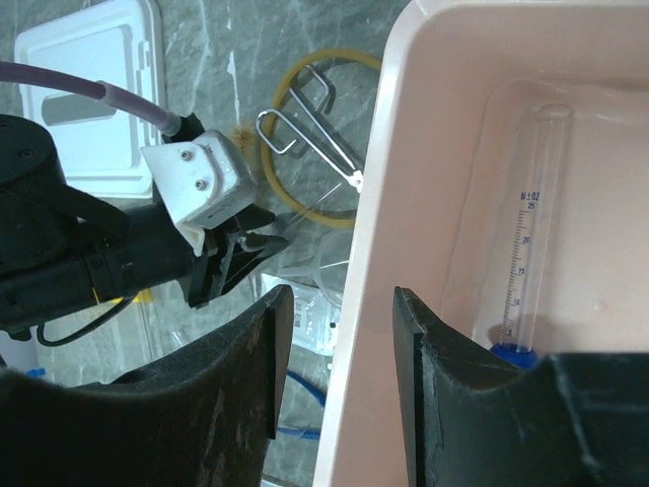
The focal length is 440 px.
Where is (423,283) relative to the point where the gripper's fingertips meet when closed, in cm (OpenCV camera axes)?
(5.2, 0.6, 10.8)

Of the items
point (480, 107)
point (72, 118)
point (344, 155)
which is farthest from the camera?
point (72, 118)

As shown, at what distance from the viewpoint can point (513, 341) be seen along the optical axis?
29.6 centimetres

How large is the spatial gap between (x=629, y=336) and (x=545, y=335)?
0.050m

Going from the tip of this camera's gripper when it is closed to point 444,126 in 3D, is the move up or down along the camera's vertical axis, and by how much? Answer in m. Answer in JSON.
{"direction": "up", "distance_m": 0.077}

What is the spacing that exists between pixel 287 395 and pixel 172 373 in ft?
1.248

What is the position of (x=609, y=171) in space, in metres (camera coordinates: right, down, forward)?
(0.174, -0.044, 0.253)

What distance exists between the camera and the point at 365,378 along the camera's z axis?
224 mm

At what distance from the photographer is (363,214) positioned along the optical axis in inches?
7.78

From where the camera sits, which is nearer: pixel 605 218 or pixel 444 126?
pixel 444 126

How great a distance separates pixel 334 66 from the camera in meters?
0.360

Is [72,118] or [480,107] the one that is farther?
[72,118]

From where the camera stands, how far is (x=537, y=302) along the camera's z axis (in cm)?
28.6

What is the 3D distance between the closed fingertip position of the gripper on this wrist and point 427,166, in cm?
9.8

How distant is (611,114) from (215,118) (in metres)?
0.344

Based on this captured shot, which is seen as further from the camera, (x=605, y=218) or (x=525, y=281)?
(x=525, y=281)

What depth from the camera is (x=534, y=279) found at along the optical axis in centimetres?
28.6

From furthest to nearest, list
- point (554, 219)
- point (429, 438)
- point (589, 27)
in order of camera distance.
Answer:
point (554, 219), point (589, 27), point (429, 438)

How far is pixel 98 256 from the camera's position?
275 millimetres

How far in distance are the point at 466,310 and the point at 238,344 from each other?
24.6 centimetres

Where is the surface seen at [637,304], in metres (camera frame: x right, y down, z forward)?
(0.192, 0.038, 0.253)

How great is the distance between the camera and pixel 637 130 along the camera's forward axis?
0.242 metres

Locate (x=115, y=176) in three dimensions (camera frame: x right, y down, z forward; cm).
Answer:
(-24.3, -7.9, 53.1)

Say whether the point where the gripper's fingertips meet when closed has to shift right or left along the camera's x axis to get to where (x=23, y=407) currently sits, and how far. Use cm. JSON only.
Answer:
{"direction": "left", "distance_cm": 3.1}

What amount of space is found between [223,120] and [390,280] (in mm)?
291

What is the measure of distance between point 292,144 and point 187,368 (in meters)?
0.327

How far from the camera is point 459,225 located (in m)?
0.283
